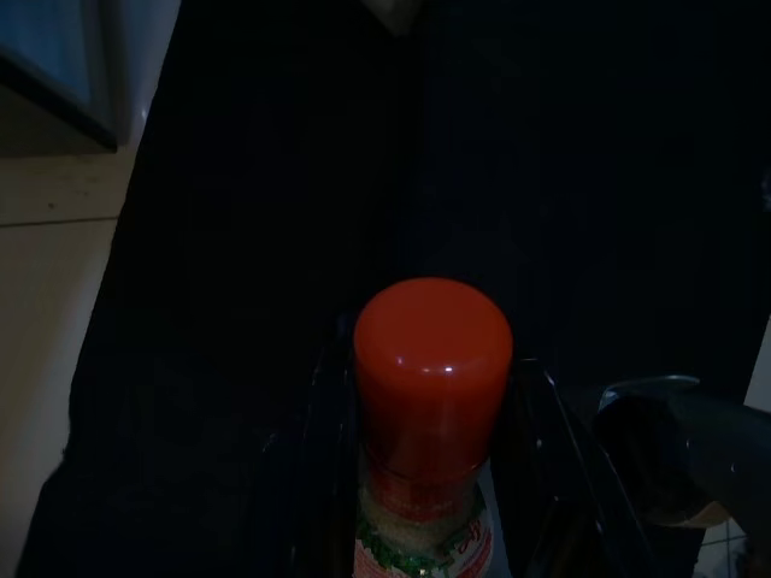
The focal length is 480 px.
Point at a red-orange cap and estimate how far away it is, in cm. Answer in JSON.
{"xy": [431, 340], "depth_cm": 7.2}
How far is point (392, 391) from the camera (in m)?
0.070
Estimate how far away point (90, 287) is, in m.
0.559
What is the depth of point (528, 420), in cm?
7.7
